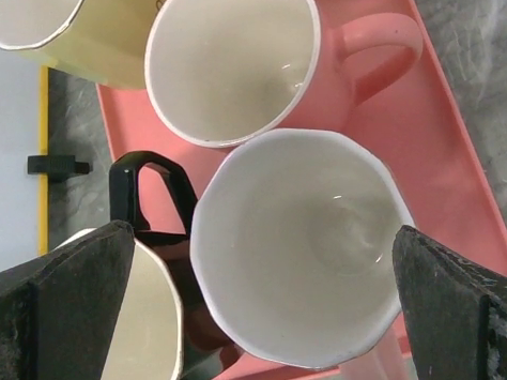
What's the horizontal offset of the pink cup at (247, 54) from the tool tip in this view (cm)? Leave out the unit. Count right as positive. -1.3
gripper pushed 20 cm where it points... still short of the pink cup at (247, 54)? no
From the tips of the fingers, how far forward along the approach axis is the pink tray at (408, 126) (cm)? Leave out the unit. 10.7
How far across, left or right, is the pink tray at (408, 126) from the jaws (cm)? Leave out the unit. Count right as positive. 7.8
